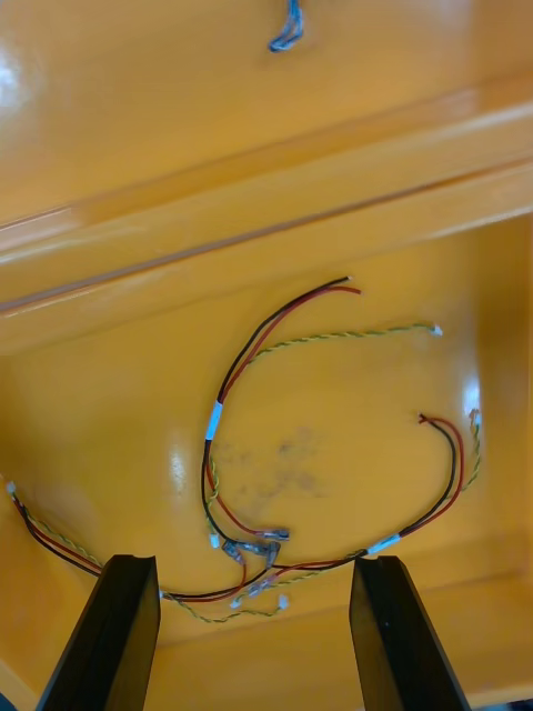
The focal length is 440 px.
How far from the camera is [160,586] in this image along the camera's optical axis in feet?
0.968

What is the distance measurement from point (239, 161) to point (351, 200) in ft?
0.223

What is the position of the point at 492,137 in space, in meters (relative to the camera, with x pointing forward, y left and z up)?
(0.121, -0.066, 0.061)

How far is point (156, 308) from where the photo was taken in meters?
0.139

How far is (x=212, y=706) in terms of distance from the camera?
286mm

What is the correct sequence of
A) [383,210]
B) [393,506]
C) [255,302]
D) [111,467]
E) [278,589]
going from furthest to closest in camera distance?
[278,589] → [393,506] → [111,467] → [255,302] → [383,210]

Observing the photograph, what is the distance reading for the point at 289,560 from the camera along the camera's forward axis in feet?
0.946

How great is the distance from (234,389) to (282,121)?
125mm

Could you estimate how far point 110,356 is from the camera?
0.217m

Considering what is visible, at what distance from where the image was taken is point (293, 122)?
17.4 cm

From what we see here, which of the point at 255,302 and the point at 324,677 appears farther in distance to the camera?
the point at 324,677

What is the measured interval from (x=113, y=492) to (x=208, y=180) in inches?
7.38

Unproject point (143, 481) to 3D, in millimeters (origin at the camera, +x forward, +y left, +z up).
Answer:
(253, 66, -73)

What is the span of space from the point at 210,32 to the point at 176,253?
0.302ft

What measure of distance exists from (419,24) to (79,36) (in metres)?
0.126

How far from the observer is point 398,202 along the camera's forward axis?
128mm

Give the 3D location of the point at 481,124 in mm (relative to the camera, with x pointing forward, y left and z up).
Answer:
(120, -62, 64)

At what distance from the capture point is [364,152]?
0.403ft

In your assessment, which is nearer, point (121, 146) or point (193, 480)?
point (121, 146)

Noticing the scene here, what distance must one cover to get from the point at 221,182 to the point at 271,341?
9.6 cm

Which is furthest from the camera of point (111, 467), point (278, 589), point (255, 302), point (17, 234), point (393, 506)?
point (278, 589)

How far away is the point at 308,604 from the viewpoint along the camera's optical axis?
310 millimetres

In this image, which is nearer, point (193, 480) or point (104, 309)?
point (104, 309)
